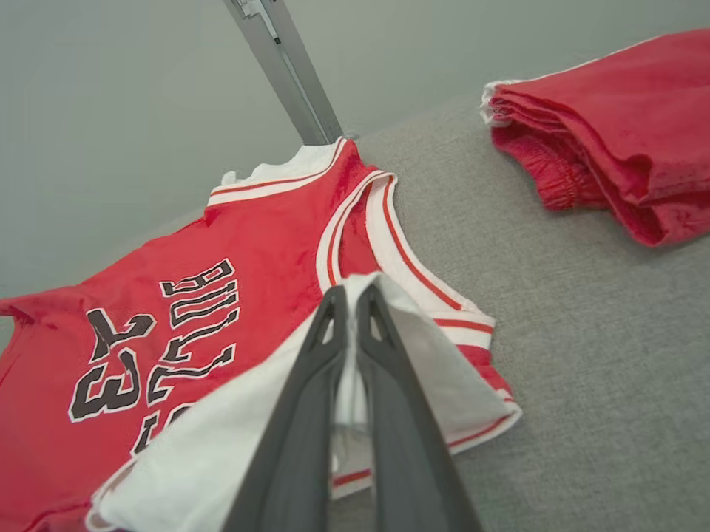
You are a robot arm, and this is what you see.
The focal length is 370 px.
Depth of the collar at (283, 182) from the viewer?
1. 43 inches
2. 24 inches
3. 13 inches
3.

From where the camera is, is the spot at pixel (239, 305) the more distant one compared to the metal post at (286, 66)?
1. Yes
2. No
2.

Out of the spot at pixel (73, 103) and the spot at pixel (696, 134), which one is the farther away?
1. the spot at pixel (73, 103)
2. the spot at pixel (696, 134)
1.

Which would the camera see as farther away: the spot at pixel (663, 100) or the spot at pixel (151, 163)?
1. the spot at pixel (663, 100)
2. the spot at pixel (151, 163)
2.

